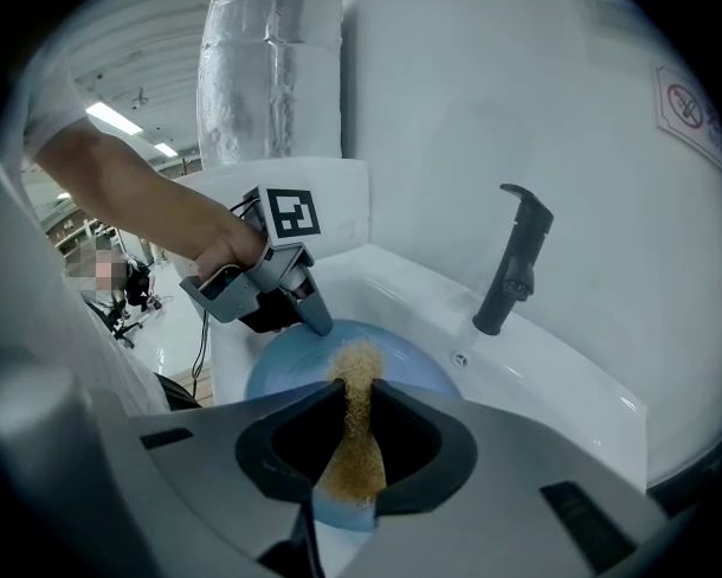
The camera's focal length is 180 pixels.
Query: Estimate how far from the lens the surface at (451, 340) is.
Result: 235 millimetres
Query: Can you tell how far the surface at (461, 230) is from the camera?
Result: 316 millimetres
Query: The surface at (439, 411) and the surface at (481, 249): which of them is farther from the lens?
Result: the surface at (481, 249)
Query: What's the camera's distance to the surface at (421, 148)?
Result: 312 millimetres
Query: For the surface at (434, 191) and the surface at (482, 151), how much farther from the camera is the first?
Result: 101 millimetres
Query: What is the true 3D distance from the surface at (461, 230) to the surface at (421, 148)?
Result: 193 millimetres
